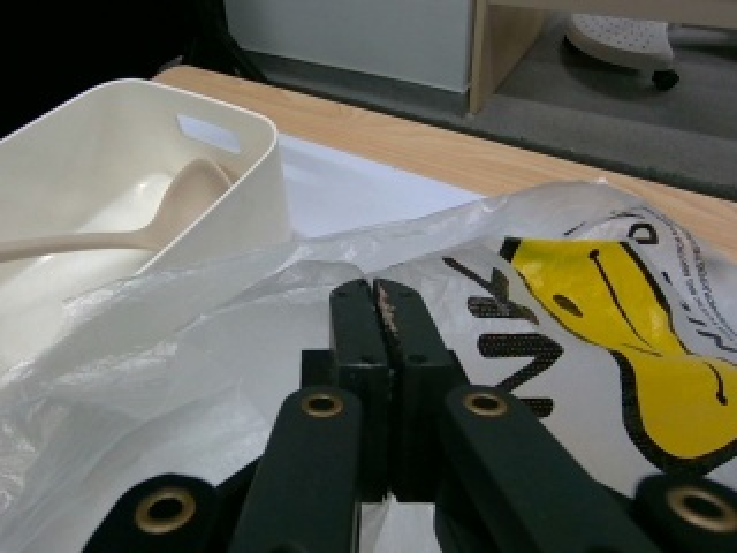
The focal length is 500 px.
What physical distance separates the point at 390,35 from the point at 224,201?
56.82 inches

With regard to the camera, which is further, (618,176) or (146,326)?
(618,176)

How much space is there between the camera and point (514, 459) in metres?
0.059

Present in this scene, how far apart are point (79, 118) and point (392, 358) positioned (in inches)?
15.83

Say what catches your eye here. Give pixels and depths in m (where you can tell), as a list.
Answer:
- bag (641, 346)
- beige spoon (65, 243): 0.324 m

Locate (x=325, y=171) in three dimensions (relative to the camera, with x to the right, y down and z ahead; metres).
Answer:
(-0.038, -0.091, 0.434)

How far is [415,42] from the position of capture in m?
1.510

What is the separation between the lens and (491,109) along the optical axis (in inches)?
61.66

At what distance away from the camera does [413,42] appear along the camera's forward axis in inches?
59.53

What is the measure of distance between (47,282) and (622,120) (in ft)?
5.000

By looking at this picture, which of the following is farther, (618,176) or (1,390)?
(618,176)

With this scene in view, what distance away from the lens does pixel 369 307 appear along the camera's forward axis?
3.81 inches

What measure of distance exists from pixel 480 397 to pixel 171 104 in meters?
0.377

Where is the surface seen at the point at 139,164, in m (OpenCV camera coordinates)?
(-0.206, -0.100, 0.431)

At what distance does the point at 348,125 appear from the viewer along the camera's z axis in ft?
1.686

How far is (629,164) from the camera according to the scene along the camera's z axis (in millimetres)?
1344

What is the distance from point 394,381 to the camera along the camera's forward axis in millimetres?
80
